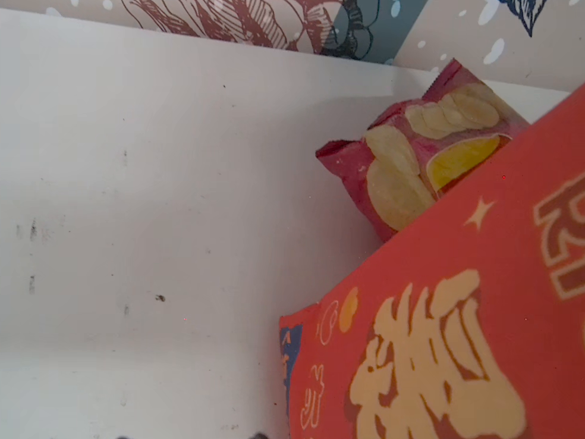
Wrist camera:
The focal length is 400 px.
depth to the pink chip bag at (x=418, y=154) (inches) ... 13.7
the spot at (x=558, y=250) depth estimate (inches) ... 4.3
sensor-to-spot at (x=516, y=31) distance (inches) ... 20.3
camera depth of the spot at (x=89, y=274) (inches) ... 9.6
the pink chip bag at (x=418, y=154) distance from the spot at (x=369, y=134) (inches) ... 1.9
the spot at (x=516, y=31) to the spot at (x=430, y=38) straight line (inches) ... 3.7
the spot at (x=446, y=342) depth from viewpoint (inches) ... 5.2
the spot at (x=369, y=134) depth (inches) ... 12.8
